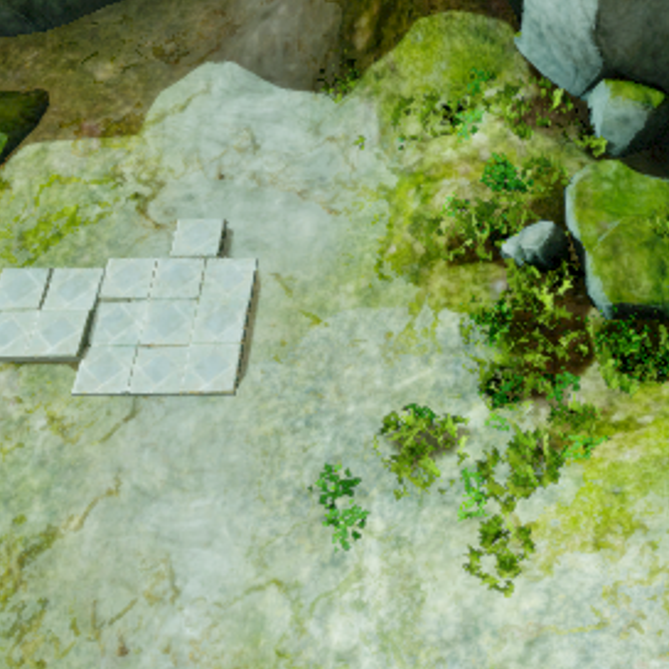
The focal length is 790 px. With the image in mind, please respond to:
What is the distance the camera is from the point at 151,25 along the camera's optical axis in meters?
16.6

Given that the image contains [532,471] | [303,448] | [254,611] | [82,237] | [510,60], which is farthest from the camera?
[82,237]

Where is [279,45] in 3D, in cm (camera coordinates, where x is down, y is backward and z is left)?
(-561, -1531, 98)

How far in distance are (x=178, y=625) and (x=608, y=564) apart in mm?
5818

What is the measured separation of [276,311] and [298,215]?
194 cm

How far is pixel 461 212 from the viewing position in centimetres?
1225

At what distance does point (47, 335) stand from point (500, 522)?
300 inches

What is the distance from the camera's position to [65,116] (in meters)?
15.6

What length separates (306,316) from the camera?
12869 mm

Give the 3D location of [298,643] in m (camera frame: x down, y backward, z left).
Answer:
(3.78, -10.31, 0.34)

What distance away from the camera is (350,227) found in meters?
13.5

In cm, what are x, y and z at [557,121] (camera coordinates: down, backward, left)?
(-366, -1280, -382)

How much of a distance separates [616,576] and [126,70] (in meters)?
13.1

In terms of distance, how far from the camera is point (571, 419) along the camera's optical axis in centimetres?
1040

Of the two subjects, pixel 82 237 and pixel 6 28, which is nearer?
pixel 82 237

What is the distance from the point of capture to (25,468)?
12487 millimetres

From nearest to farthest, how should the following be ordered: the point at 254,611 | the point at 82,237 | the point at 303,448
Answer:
the point at 254,611, the point at 303,448, the point at 82,237

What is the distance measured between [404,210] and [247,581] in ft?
20.3

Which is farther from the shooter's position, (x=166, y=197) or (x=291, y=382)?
(x=166, y=197)

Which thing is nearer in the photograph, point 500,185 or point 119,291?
point 500,185

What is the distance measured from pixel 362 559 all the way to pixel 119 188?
26.2ft

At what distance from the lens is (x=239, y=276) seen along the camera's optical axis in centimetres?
1330

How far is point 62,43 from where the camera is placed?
54.6 ft
